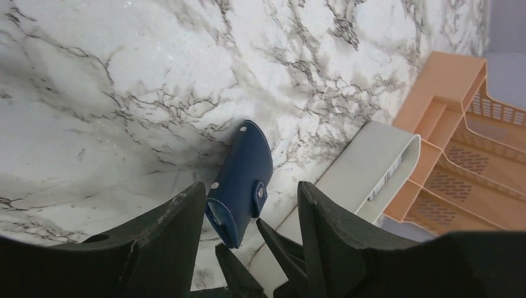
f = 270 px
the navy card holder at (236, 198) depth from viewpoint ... 22.8 cm.
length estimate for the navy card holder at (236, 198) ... 10.5 cm.
